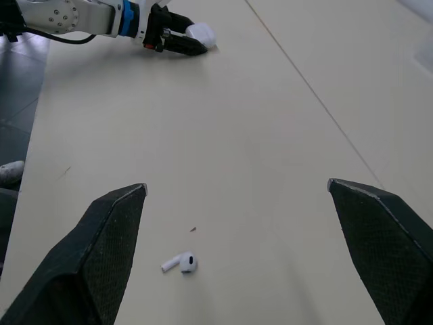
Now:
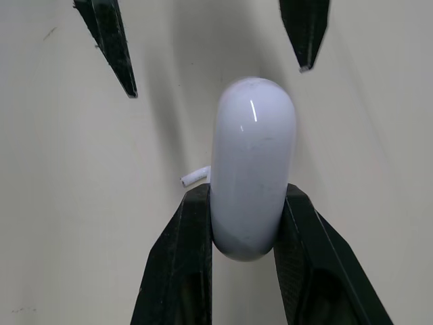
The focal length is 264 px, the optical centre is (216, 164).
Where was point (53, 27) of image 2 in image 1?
[72, 157]
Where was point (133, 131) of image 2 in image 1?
hidden
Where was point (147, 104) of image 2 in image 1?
hidden
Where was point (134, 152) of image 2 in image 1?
hidden
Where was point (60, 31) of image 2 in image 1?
[77, 160]
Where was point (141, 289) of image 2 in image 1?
on the gripper
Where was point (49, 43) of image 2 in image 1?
[69, 168]
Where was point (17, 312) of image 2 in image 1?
out of view
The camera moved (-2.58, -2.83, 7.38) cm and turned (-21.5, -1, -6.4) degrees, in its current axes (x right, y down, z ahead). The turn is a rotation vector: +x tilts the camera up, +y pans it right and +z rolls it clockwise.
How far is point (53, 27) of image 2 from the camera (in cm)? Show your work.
Same point in image 1: (72, 157)
Lens distortion: small
Corrected for the turn = (72, 157) rotated by (21.5, 1, 6.4) degrees = (72, 35)
Disparity in x = 72 - 53 = 19 px
Pixels from centre = 72 - 216 = -144 px
Depth = (focal length * move right - pixels from centre * move ahead) / disparity = (264 * (-2.58) - (-144) * 7.38) / 19 = (-681.12 - (-1062.72)) / 19 = 381.6 / 19 = 20.1 cm
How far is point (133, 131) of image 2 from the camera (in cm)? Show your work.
Same point in image 1: hidden, so can't triangulate
Depth by eye: about 18.2 cm
